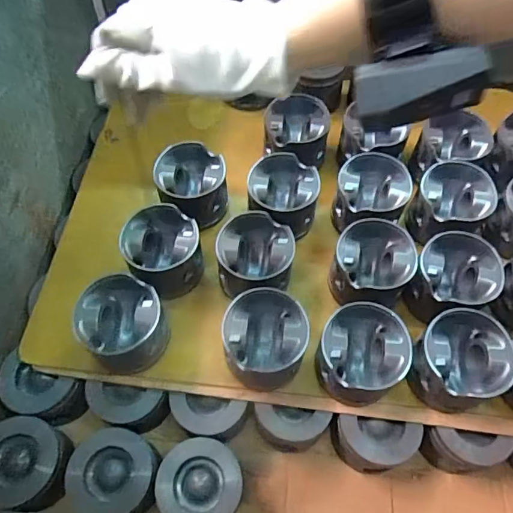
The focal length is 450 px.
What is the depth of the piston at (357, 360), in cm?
48.3
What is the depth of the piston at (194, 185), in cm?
59.3
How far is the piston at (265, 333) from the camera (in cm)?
49.3
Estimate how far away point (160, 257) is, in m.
0.50
